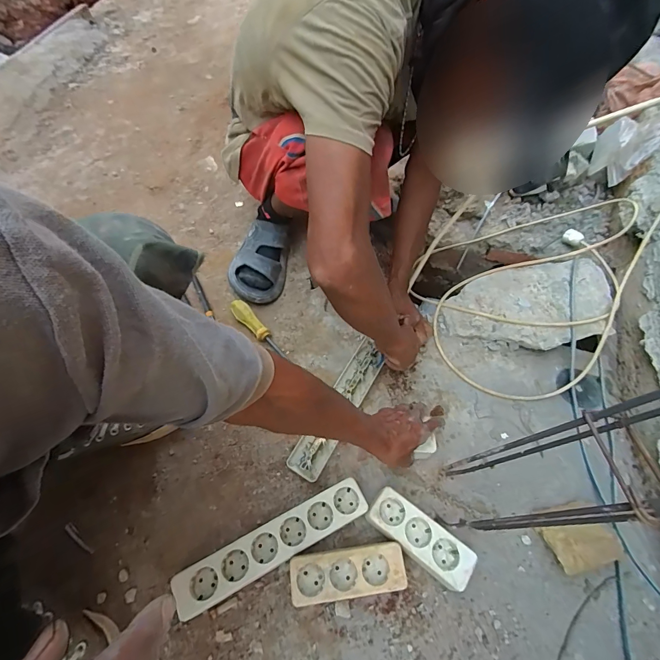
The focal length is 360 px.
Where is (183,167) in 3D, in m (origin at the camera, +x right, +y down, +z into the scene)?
(-0.410, -0.453, 1.011)

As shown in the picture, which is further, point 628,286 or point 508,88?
point 628,286

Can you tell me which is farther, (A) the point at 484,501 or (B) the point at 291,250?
(B) the point at 291,250

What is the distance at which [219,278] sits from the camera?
0.789 m

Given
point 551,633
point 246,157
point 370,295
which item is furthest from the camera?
point 246,157

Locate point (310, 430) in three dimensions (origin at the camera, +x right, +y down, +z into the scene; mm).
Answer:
(-22, 111, 402)

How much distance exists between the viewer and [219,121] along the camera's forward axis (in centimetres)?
110.7

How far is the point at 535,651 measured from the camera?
1.610 feet

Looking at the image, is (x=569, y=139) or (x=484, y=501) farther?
(x=484, y=501)

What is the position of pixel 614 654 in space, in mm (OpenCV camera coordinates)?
(375, 429, 479)

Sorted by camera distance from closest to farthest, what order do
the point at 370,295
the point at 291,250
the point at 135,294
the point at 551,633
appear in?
the point at 135,294 → the point at 370,295 → the point at 551,633 → the point at 291,250

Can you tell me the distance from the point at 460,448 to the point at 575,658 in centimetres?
29.3

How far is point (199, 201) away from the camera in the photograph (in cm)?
94.1

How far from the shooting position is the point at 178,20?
1.456m

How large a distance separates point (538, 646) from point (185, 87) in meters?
1.616

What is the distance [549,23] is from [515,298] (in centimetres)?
49.3

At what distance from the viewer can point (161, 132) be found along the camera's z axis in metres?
1.087

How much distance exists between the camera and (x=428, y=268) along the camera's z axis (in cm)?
116.8

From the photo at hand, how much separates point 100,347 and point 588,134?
4.006 feet

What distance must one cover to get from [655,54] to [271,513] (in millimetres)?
1609

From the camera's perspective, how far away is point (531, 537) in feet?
1.835

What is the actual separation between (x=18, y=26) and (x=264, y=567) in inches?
96.91

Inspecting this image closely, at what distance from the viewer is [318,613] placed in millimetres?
499
